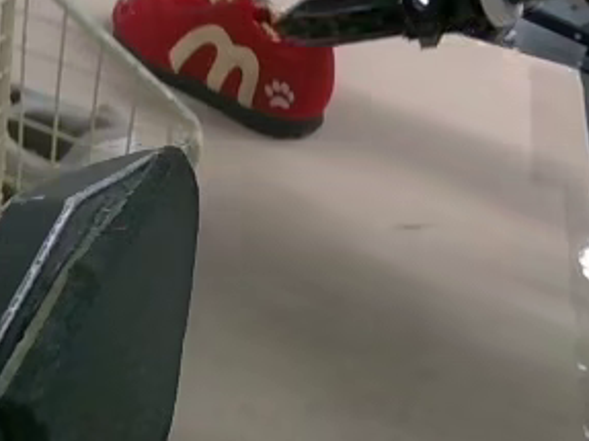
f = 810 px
farther from camera (the surface at (294, 421) vs the surface at (542, 302)) ... The surface at (542, 302).
camera range to the surface at (29, 259) ... 6.9 centimetres.
the surface at (421, 85) distance from viewpoint ... 55.0 centimetres.
deeper of the surface at (536, 314) and the surface at (522, 74) ... The surface at (522, 74).
depth to the surface at (296, 341) ... 32.8 centimetres.
spatial distance the surface at (522, 74) to the surface at (542, 302) ... 27.1 centimetres.
